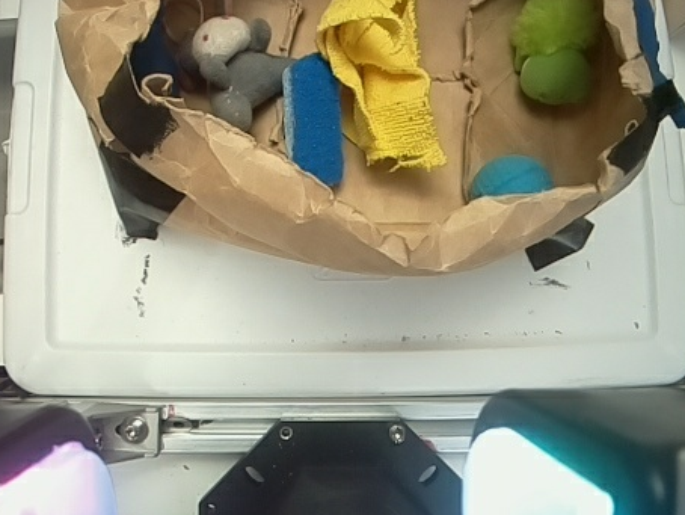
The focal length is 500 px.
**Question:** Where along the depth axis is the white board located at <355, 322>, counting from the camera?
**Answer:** 29.2 centimetres.

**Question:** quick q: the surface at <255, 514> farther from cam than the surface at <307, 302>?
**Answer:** No

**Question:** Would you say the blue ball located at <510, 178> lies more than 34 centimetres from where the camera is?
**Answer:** No

